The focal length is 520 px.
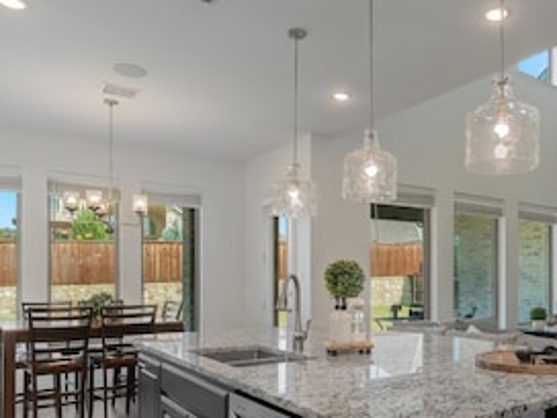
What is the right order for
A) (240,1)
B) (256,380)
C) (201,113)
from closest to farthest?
(256,380)
(240,1)
(201,113)

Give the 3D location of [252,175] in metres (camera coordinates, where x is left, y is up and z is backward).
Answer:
(0.24, 0.39, -6.95)

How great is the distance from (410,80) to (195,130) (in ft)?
8.15

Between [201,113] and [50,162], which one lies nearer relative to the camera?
[201,113]

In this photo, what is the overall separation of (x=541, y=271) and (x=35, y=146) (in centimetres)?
697

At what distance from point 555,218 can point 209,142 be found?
18.0 feet

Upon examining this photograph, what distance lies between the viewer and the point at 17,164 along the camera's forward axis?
241 inches

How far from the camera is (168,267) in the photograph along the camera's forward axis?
22.0ft

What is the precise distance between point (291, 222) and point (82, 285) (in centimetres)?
239

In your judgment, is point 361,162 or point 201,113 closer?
point 361,162

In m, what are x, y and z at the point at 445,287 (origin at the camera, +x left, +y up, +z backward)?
(-2.24, -1.05, -6.59)

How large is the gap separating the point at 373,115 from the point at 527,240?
166 inches

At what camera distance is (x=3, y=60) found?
429cm

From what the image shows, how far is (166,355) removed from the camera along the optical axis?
255cm

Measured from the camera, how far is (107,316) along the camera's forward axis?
4.80m

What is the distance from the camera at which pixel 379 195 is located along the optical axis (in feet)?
10.8

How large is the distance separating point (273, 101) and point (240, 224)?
258 cm

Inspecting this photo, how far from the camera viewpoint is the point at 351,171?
3.27m

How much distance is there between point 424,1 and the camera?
294cm

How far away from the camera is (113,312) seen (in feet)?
16.1

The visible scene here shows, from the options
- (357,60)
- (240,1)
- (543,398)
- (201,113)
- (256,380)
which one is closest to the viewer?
(543,398)

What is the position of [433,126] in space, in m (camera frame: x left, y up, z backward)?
(-2.08, 1.08, -6.78)

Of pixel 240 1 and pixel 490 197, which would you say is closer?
pixel 240 1
